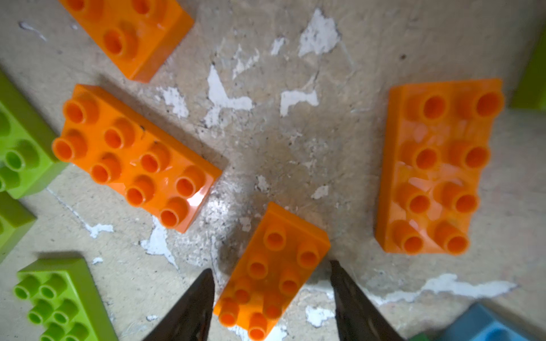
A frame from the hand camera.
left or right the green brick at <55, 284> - left
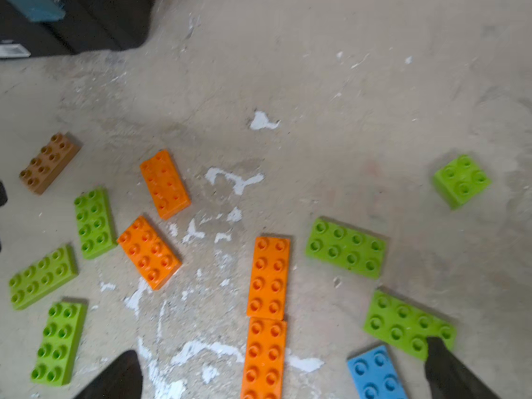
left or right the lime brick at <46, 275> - left
